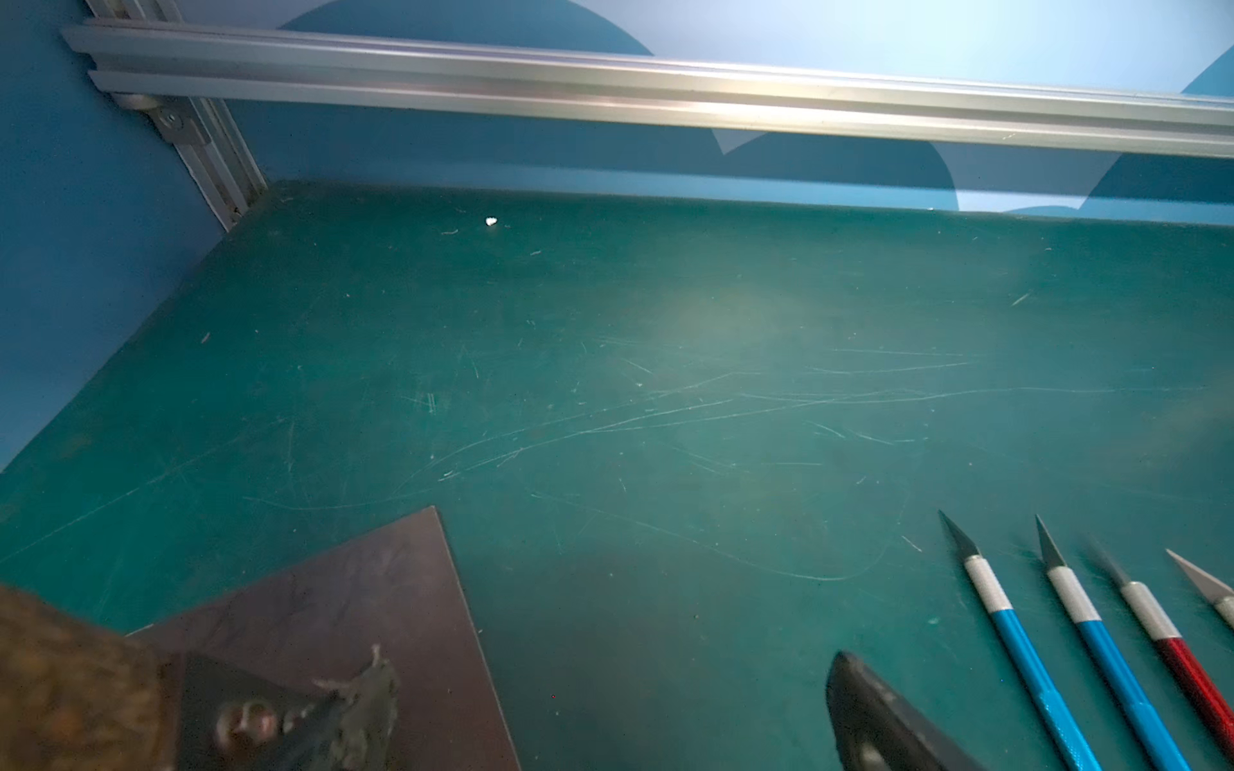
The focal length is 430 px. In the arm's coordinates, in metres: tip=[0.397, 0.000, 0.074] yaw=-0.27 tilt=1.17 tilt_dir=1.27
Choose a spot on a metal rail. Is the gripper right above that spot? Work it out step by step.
Metal rail: at (152, 57)
Where the gripper would land: (600, 701)
Offset right in the picture ≈ -0.268 m
Offset up in the picture ≈ 0.288 m
Picture right, in the arm's axes = (cos(yaw), sin(yaw)) = (cos(-0.27), sin(-0.27)) = (0.964, -0.267)
Picture up, in the arm's axes = (-sin(yaw), cos(yaw)) = (0.267, 0.964)
Move = offset right × picture right + offset up × picture up = -0.268 × (0.964, -0.267) + 0.288 × (0.267, 0.964) = (-0.181, 0.349) m
Target = tip + move = (0.397, 0.000) + (-0.181, 0.349) = (0.216, 0.349) m
Length of the move = √((-0.181)² + 0.349²) = 0.393 m
Lined up (within 0.02 m)? 0.393 ≥ 0.02, so no
